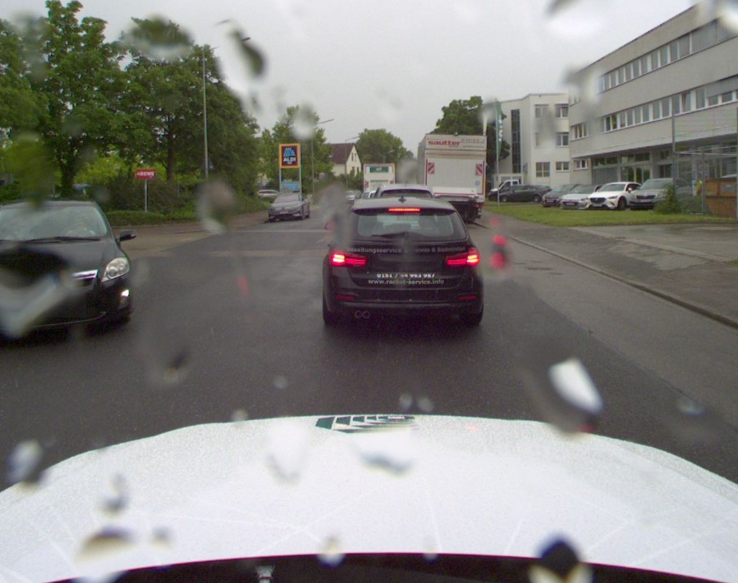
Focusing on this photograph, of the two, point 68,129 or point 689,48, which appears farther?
point 689,48

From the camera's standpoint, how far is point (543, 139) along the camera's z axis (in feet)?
246

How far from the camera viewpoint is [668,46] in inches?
1628

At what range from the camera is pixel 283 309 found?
7792 mm

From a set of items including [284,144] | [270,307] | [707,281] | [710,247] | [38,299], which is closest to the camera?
[38,299]

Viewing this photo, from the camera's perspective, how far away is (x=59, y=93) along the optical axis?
81.4 feet

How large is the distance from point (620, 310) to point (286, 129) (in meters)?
66.7

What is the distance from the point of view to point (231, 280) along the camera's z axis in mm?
10349

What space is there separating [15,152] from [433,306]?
45187 millimetres

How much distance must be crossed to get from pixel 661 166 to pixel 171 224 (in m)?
35.6

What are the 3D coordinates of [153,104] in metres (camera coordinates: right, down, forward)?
(-10.22, -8.68, 27.22)

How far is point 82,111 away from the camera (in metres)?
24.3

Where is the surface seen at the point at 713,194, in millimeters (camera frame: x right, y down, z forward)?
(12762, -3587, 22354)

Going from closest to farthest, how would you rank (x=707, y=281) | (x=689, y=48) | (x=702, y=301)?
(x=702, y=301)
(x=707, y=281)
(x=689, y=48)

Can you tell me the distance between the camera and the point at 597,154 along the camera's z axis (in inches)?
1968

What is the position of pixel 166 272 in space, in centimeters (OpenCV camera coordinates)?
(-383, -39, 1141)

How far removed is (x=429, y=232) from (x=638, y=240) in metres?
11.0

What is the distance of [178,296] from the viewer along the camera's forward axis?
29.4 ft

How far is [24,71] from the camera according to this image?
22.8 metres

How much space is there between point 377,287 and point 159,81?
25.3m

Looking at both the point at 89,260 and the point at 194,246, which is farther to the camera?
the point at 194,246

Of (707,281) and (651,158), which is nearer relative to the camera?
(707,281)

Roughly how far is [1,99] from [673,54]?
40.6 metres
